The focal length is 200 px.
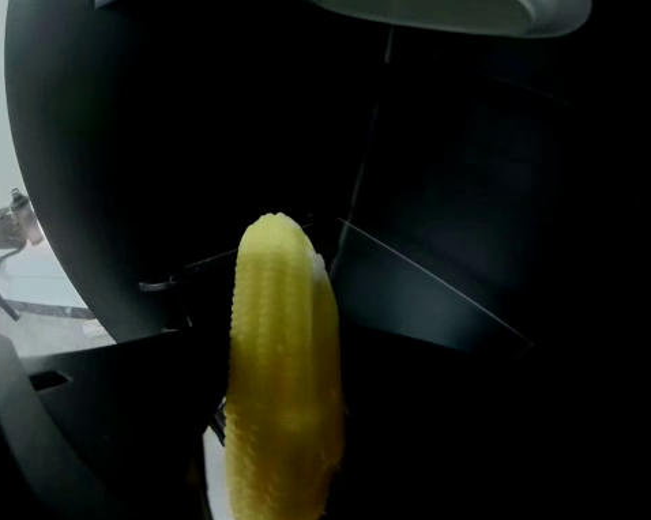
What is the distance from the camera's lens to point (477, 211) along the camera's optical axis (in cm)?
19.9

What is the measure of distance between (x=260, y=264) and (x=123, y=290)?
4.85 inches

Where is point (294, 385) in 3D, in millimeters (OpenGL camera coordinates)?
(-12, -55, -84)

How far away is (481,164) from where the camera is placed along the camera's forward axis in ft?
0.58

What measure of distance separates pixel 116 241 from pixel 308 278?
0.14m

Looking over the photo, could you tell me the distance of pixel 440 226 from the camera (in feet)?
0.75

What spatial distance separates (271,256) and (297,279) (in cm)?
1.6

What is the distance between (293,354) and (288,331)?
0.034ft

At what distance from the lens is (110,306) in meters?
0.11

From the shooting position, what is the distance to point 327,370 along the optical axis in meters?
0.09

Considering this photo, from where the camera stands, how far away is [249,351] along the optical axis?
0.09 metres

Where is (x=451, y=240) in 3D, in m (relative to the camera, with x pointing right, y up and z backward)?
(0.148, 0.019, -0.228)

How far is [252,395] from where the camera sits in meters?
0.08

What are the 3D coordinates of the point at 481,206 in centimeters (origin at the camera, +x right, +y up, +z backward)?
(16.9, 5.1, -19.4)

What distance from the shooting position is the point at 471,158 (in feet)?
0.59

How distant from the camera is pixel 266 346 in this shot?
0.286ft
